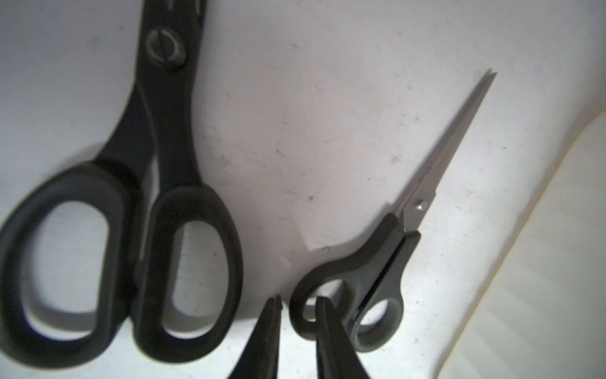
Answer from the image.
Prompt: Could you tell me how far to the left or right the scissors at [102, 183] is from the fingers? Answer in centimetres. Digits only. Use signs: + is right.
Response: -5.7

